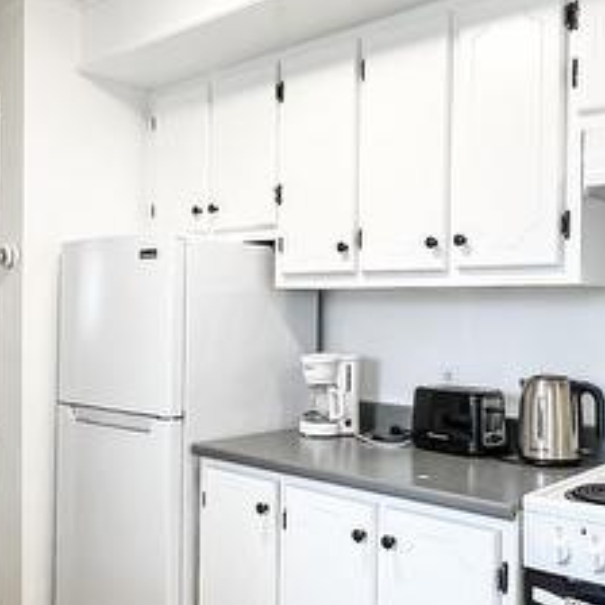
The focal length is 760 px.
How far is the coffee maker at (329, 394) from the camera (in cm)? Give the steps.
Edges: (329, 352), (329, 437)
Real size ≈ 28.2 cm
Apparent size = 437 - 352 = 85 px
Distance = focal length × real size / apparent size = 760 × 28.2 / 85 = 252.1 cm
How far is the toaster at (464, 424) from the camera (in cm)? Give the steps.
Edges: (411, 419), (506, 419)
Real size ≈ 28.2 cm
Apparent size = 506 - 411 = 95 px
Distance = focal length × real size / apparent size = 760 × 28.2 / 95 = 225.6 cm
